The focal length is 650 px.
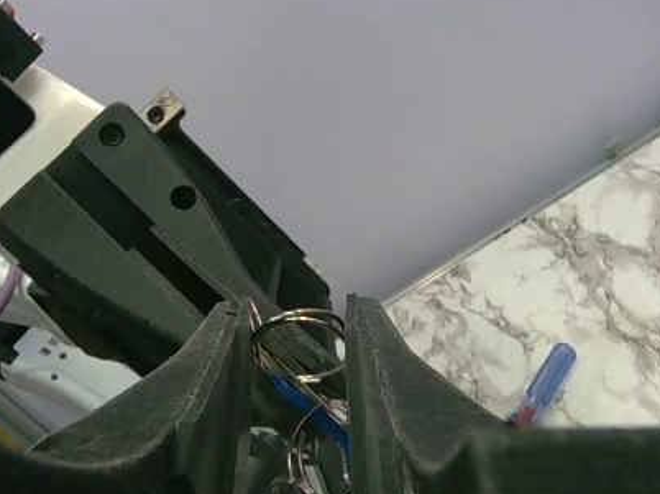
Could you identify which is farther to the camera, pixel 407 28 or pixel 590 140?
pixel 590 140

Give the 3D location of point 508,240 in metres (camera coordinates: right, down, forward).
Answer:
(0.226, -0.009, 0.815)

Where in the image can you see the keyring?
(294,312)

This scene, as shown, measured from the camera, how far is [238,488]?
10.9 centimetres

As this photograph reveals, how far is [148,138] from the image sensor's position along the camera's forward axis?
20.0cm

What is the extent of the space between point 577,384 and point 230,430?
0.579 meters

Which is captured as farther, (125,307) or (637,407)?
(637,407)

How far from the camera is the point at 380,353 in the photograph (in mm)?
105

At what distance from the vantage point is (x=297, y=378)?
15.6cm

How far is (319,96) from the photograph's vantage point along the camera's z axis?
732 mm

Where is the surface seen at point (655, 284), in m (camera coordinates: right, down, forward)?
(0.335, 0.039, 0.658)

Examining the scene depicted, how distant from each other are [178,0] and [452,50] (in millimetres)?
319

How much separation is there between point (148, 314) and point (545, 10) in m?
0.731

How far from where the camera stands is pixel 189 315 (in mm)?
181

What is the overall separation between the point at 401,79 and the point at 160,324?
62.7 cm

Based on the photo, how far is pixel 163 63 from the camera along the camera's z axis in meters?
0.667

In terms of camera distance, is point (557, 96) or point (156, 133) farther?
point (557, 96)

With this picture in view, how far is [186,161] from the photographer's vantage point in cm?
21.0
